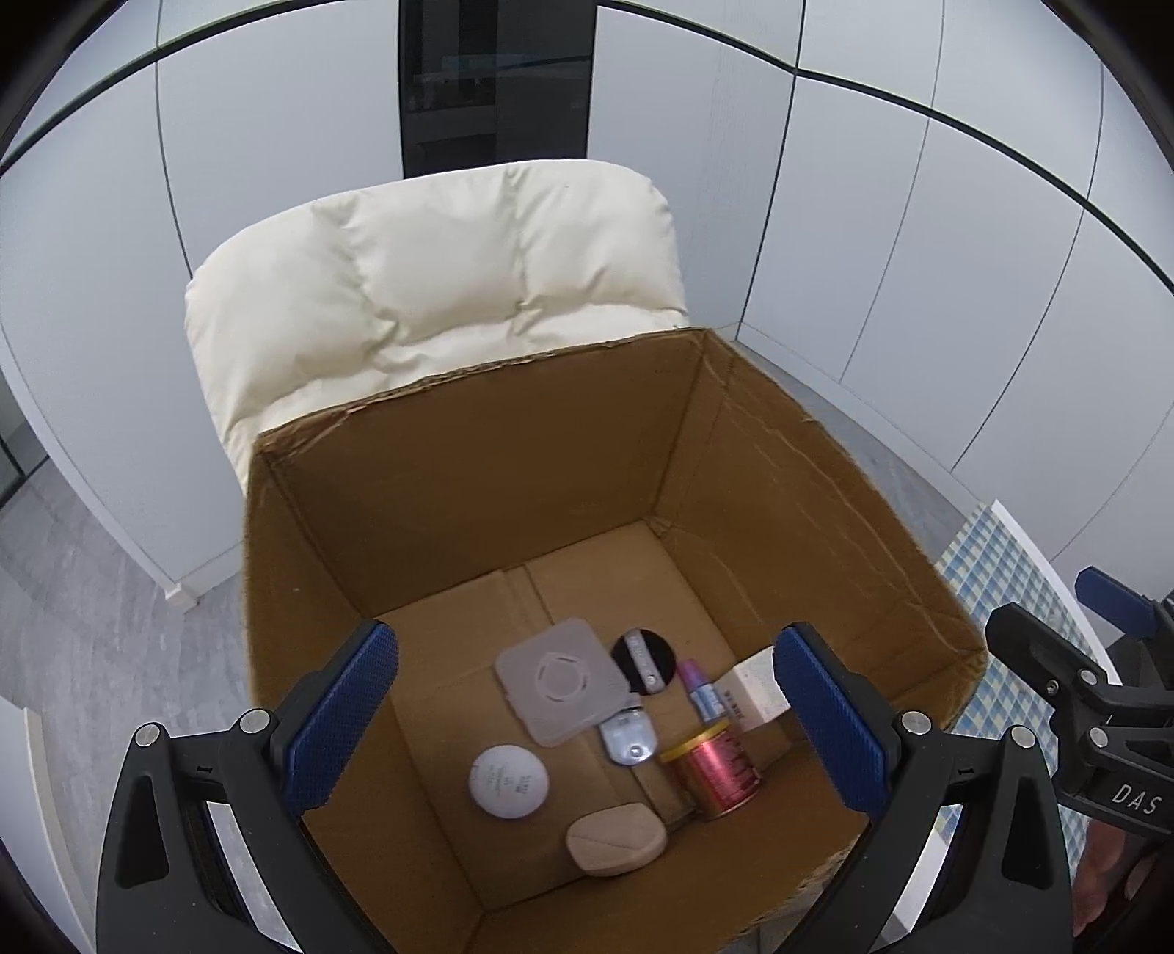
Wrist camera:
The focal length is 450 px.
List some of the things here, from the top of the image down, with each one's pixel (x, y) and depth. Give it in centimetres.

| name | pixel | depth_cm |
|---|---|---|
| cardboard box | [663, 483] | 40.1 |
| black round object | [662, 657] | 34.4 |
| small white box | [750, 692] | 29.0 |
| silver plastic device | [629, 739] | 29.5 |
| pink cylindrical can | [713, 765] | 25.3 |
| white round container | [507, 781] | 26.6 |
| beige oval object | [618, 840] | 22.5 |

